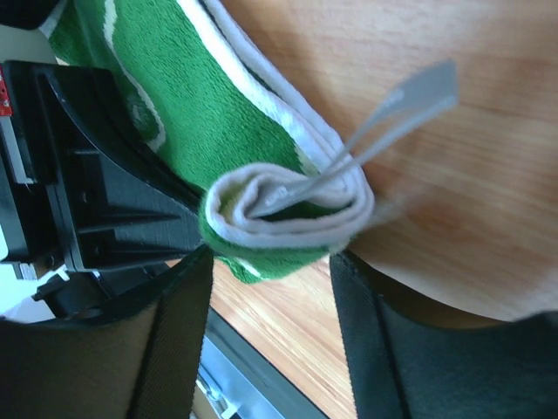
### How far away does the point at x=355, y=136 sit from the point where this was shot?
10 cm.

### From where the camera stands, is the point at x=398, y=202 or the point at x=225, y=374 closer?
The point at x=398, y=202.

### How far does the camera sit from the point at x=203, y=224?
13 cm.

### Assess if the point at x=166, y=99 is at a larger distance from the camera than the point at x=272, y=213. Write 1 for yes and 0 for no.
1

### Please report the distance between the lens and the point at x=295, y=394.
33 cm.

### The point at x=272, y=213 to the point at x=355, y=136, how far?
4 cm.

